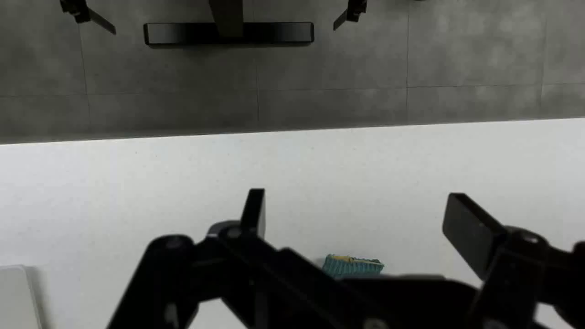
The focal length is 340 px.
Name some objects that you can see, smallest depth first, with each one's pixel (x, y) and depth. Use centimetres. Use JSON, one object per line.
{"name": "teal ribbed cloth", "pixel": [336, 266], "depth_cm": 43.6}
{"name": "black metal stand", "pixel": [229, 27], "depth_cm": 108.4}

